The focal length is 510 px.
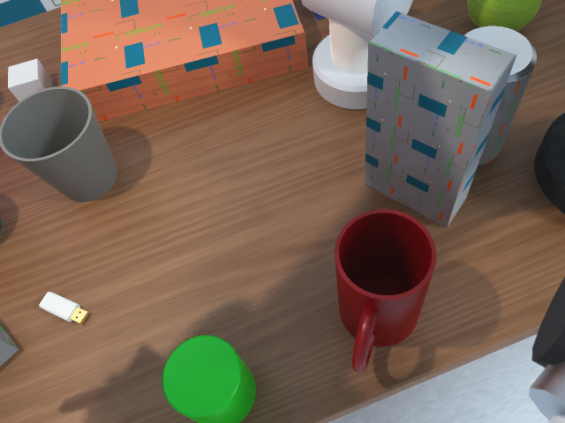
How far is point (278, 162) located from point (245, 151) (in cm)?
4.0

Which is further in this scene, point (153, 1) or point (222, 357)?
point (153, 1)

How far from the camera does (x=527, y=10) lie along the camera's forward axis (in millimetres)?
542

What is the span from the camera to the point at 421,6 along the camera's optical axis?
2.070 ft

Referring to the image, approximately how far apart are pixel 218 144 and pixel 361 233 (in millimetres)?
234

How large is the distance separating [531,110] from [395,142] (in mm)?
202

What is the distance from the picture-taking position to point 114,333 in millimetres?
465

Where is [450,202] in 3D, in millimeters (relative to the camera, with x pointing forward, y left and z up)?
(441, -145, 8)

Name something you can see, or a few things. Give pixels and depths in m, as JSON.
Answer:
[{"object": "cube", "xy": [27, 78], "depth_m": 0.599}, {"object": "cylinder", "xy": [208, 382], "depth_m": 0.366}, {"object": "plug", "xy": [63, 307], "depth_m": 0.474}, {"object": "mug", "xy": [381, 269], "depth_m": 0.451}]

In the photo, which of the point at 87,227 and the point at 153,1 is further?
the point at 153,1

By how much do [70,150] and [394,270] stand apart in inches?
12.15

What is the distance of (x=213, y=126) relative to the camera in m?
0.57

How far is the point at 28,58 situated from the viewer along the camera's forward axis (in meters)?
0.67

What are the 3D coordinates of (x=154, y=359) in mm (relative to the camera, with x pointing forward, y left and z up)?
(448, 112, -129)

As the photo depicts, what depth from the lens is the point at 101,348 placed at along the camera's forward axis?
459 millimetres

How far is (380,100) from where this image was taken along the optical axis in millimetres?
396

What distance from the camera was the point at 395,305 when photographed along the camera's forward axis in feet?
1.13
